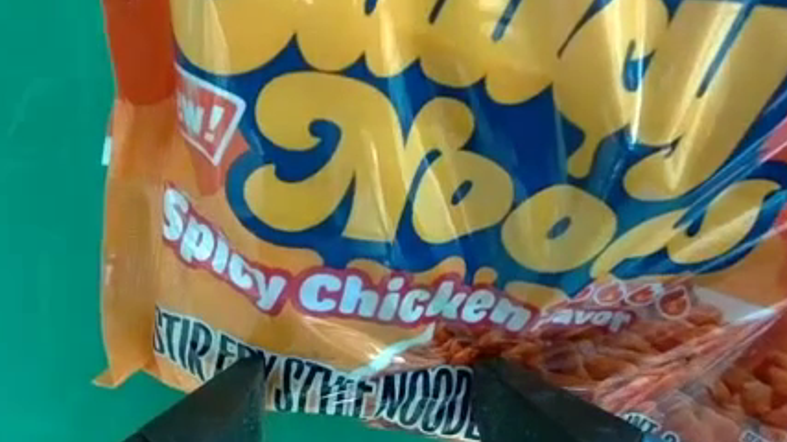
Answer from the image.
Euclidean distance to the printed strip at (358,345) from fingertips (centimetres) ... 2.0
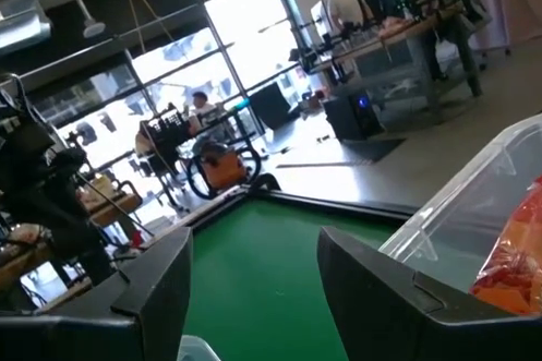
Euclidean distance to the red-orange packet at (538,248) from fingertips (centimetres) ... 14.8
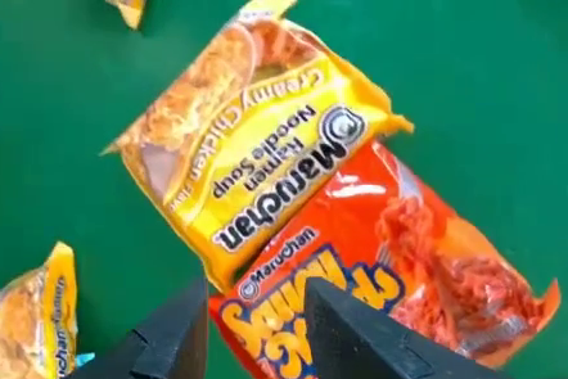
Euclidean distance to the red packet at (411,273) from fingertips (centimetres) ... 11.9
